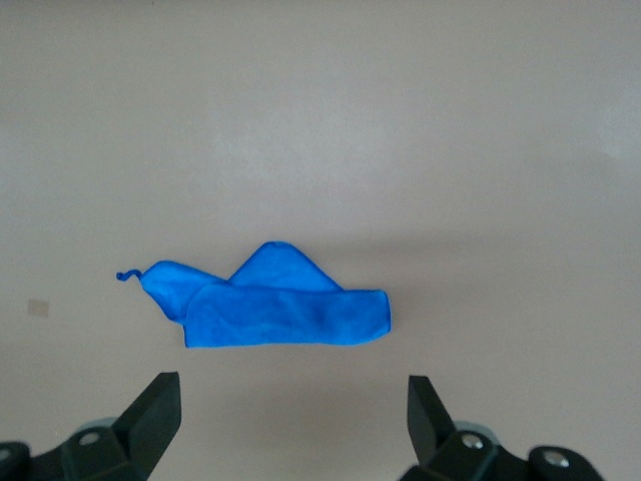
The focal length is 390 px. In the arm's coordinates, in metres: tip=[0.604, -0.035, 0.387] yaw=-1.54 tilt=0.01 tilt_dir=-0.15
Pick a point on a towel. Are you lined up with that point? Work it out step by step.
Towel: at (285, 313)
Spot straight below the gripper: (312, 255)
Error right in the picture ≈ -0.037 m
Error up in the picture ≈ -0.079 m
Picture right, in the arm's axes = (cos(yaw), sin(yaw)) = (cos(-1.54), sin(-1.54)) = (0.031, -1.000)
Picture up, in the arm's axes = (-sin(yaw), cos(yaw)) = (1.000, 0.031)
Move = error right × picture right + error up × picture up = -0.037 × (0.031, -1.000) + (-0.079) × (1.000, 0.031) = (-0.080, 0.035) m
Goal = tip + move = (0.604, -0.035) + (-0.080, 0.035) = (0.524, 0.000) m
Distance to move = √((-0.080)² + 0.035²) = 0.087 m
Lined up (within 0.02 m)? 0.087 ≥ 0.02, so no
